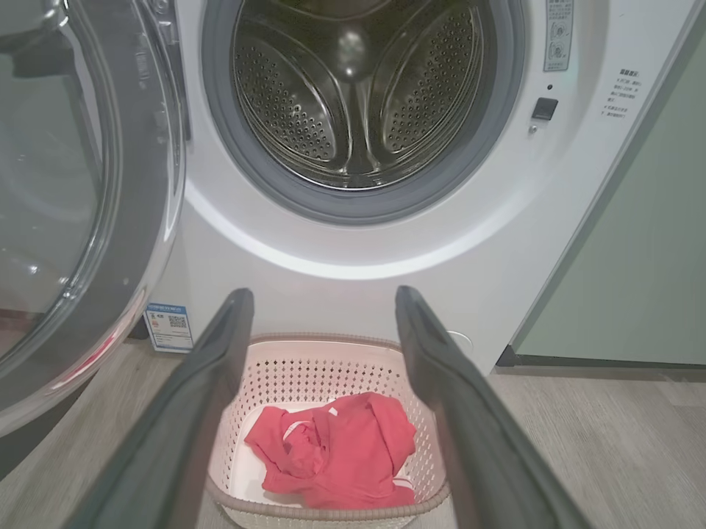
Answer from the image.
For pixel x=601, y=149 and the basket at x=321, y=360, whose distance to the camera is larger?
the basket at x=321, y=360

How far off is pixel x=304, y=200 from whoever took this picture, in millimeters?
It's 480 mm away.

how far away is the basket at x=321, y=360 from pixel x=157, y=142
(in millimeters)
I get 401 mm.

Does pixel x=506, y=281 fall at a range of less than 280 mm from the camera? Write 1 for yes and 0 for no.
0

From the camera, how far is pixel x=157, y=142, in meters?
Looks like 0.265 m.

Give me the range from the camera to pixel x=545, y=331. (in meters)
0.630 m from the camera.

